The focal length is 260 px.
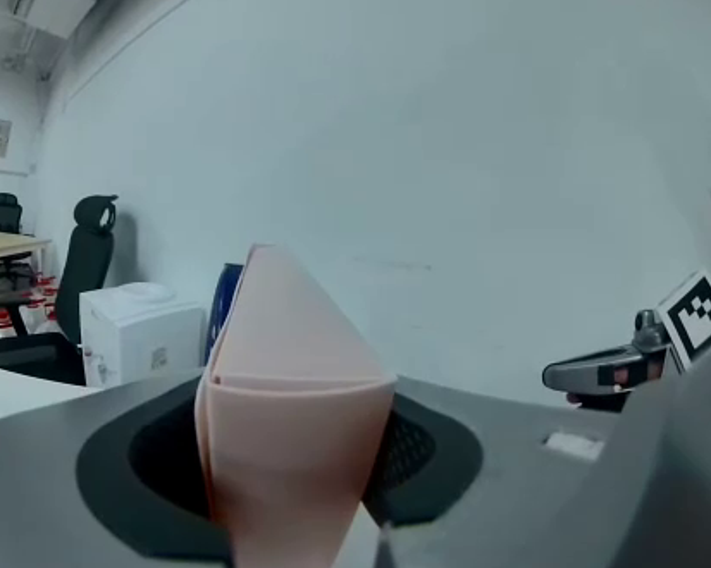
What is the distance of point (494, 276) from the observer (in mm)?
505

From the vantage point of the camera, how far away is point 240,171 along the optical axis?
640 mm

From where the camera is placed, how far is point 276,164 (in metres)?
0.604

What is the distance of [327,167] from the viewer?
567 millimetres

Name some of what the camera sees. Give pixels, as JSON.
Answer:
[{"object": "folder", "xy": [288, 453]}]

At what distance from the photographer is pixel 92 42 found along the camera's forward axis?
3.105ft

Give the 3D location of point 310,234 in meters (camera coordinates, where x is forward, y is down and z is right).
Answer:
(0.606, -0.115, -0.104)

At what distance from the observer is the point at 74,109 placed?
3.510 ft

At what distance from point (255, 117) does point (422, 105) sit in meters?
0.454

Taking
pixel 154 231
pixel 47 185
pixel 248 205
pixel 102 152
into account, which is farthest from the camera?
pixel 47 185

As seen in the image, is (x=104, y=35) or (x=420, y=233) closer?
(x=420, y=233)

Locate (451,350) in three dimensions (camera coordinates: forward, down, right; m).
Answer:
(0.548, 0.136, 0.197)

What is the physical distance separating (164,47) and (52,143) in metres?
2.555

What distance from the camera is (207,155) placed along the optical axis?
2.200ft

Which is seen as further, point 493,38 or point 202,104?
point 202,104

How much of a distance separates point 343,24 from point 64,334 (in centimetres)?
174.7

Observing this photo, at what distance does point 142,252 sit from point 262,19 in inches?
39.92

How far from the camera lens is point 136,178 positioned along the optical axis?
0.808 meters
